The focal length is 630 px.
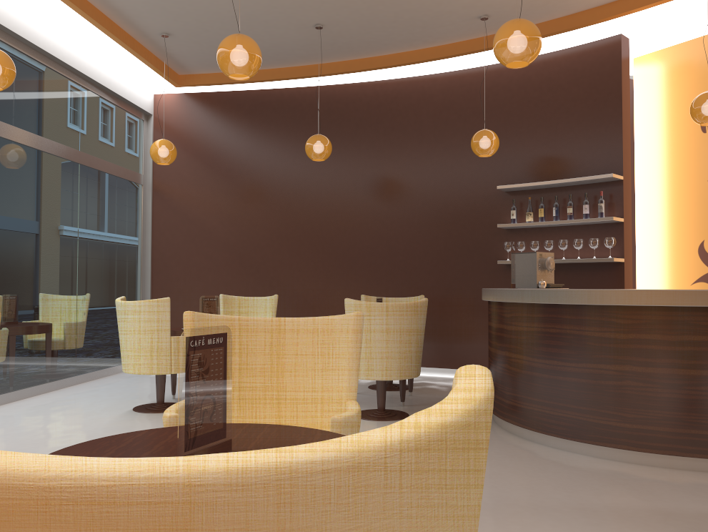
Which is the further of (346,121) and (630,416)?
(346,121)

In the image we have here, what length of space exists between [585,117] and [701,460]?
13.9 feet

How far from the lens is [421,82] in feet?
26.5

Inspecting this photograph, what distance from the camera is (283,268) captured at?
8.52m

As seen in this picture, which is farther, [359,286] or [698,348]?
[359,286]

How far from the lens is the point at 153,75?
8311 millimetres

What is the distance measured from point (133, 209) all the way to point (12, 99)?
2582 mm

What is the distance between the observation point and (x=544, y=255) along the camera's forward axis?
236 inches

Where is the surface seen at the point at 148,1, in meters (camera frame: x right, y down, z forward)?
(-2.09, -2.69, 6.43)

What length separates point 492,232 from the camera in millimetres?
7611

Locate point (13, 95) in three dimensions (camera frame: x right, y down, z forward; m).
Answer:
(-3.28, -1.64, 6.07)

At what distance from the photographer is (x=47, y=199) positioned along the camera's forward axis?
21.7ft

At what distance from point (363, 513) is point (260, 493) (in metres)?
0.10

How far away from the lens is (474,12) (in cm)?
667

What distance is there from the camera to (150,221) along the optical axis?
28.9 ft

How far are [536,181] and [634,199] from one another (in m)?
1.73

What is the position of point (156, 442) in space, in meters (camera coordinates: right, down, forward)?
(-0.56, 0.50, 1.78)

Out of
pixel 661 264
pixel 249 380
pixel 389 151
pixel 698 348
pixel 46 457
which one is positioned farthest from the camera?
pixel 389 151

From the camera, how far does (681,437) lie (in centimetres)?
386

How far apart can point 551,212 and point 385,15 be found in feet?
9.35

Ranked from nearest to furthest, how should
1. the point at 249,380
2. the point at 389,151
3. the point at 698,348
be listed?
1. the point at 249,380
2. the point at 698,348
3. the point at 389,151

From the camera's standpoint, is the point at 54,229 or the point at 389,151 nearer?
the point at 54,229

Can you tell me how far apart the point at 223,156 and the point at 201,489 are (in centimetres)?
857
